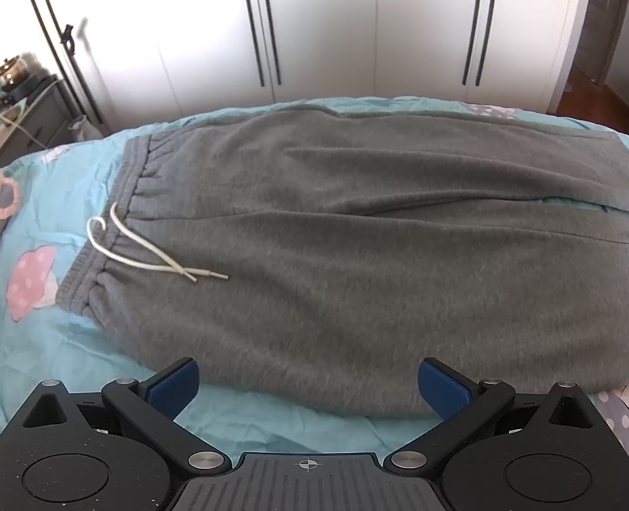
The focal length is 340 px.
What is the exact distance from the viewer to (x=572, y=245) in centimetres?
35.5

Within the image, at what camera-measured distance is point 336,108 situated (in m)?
0.578

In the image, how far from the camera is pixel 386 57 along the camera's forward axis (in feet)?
3.962

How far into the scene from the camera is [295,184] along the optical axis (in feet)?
1.470

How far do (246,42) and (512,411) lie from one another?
142.3 centimetres

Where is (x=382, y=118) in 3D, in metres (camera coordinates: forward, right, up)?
(0.544, 0.115, 0.232)

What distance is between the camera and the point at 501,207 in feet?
1.307

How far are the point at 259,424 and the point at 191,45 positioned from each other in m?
1.386

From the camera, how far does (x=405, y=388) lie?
292 millimetres

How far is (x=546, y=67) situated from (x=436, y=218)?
1427 millimetres

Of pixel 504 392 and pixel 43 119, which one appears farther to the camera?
pixel 43 119

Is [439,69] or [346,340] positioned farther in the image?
[439,69]

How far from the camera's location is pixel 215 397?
1.014ft

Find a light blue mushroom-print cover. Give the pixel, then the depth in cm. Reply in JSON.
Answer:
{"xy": [31, 342], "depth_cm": 34.1}

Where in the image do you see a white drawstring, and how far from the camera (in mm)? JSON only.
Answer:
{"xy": [149, 245], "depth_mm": 420}

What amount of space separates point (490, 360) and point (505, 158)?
12.67 inches

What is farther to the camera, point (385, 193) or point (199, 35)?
point (199, 35)

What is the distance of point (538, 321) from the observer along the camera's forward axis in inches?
12.22

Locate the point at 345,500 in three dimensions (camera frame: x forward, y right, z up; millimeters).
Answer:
(48, 6, -42)
